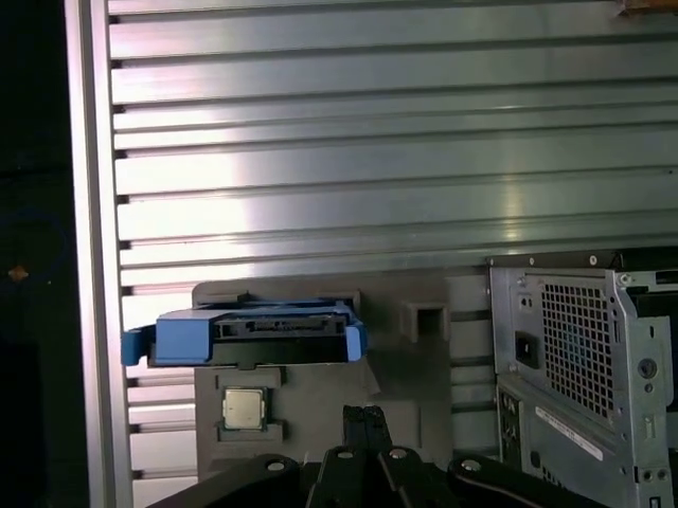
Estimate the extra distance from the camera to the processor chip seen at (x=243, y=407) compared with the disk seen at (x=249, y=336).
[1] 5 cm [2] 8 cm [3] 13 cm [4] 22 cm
3
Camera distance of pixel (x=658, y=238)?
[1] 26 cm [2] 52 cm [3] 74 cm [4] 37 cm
4
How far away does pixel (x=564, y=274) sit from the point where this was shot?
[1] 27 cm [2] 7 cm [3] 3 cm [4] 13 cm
1
